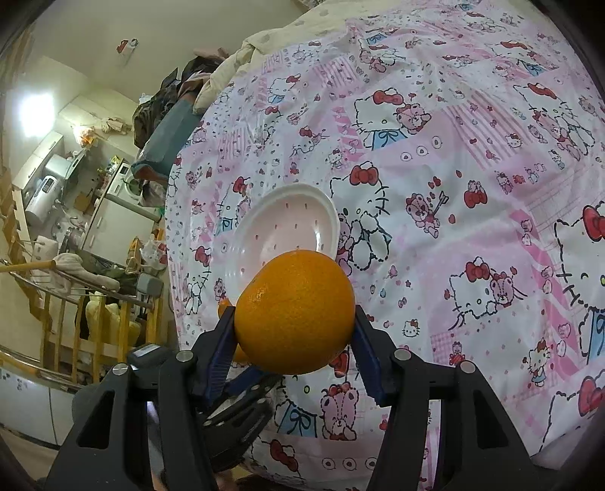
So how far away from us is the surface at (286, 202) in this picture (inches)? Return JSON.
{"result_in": 13.7}
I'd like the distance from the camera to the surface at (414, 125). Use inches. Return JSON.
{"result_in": 9.4}
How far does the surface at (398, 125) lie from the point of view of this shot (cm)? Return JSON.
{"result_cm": 25.8}
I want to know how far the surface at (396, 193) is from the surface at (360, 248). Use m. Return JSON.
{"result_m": 0.074}
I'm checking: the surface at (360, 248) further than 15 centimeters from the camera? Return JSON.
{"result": true}
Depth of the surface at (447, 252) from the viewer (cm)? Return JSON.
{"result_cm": 18.8}
